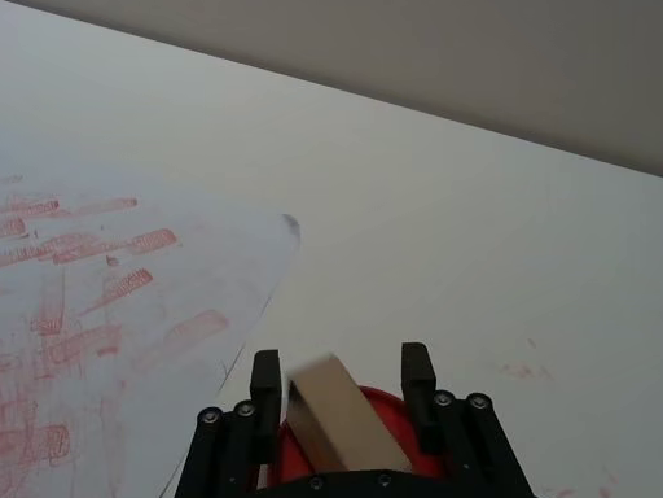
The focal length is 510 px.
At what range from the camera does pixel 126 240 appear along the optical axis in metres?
0.24

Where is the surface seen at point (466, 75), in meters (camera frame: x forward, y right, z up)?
(0.343, 0.092, 0.118)

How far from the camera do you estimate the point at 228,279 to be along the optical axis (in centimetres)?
23.7

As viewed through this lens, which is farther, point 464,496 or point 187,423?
point 187,423

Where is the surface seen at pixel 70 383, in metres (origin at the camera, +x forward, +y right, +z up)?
(0.193, -0.099, -0.051)

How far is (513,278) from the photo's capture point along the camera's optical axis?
26.3cm

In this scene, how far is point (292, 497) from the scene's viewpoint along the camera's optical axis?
0.10m

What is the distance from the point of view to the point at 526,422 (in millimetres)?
208

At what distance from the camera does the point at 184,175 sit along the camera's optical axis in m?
0.28

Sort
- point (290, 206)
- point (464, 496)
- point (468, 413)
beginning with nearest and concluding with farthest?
point (464, 496)
point (468, 413)
point (290, 206)

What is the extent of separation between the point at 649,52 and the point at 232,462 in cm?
33.3

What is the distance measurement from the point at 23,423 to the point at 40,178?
0.449 ft

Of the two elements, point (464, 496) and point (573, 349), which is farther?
point (573, 349)

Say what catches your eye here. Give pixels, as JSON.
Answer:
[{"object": "stamp", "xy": [350, 414]}]

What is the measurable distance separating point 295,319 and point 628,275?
0.18 m

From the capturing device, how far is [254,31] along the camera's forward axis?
362 mm

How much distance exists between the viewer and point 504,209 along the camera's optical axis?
0.30m

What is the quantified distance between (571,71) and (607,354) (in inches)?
7.40
